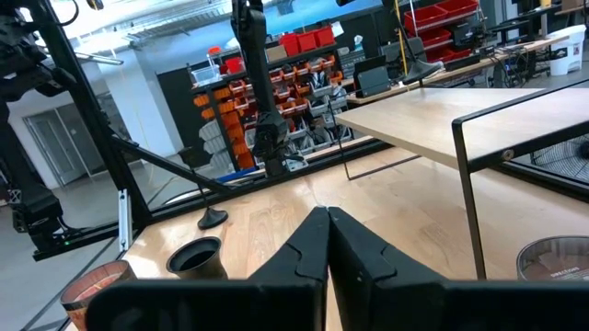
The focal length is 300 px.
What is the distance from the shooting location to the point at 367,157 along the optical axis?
768 millimetres

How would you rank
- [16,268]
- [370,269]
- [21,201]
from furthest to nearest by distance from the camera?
[16,268]
[21,201]
[370,269]

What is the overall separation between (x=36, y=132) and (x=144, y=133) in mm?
1426

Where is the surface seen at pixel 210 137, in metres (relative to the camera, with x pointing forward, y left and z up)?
(2.771, 0.802, 0.283)

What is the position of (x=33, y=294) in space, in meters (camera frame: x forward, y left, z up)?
(2.480, 2.213, -1.070)

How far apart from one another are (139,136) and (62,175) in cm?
123.7

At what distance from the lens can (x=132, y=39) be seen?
13.490ft

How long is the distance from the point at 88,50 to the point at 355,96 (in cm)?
380.3

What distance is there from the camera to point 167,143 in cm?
441.2

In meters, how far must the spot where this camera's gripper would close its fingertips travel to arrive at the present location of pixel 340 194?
0.501

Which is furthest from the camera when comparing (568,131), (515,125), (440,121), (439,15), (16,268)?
(439,15)

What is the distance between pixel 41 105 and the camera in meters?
4.086

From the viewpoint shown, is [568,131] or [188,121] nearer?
[568,131]

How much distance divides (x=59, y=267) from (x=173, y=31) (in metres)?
3.206

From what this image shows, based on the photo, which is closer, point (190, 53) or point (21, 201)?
point (21, 201)

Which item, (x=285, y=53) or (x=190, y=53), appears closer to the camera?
(x=285, y=53)

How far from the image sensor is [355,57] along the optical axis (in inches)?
155.43

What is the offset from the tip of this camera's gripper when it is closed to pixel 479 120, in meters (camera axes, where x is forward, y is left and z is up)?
(0.207, -0.185, 0.069)

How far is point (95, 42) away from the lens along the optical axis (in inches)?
157.19

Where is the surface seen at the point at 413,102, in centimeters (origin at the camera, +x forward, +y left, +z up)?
(51.4, -20.4, 11.4)

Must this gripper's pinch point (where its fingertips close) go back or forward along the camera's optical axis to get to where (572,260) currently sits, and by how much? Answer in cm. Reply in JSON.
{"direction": "forward", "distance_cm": 9.8}

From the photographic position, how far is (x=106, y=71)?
13.551 ft

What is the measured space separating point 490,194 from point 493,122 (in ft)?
0.640

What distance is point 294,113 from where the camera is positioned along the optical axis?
2.342 m

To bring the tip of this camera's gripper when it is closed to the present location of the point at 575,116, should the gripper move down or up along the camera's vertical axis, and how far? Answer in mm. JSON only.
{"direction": "up", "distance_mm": 63}

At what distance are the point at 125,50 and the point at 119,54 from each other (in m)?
0.110

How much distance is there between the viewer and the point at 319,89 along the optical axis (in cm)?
224.0
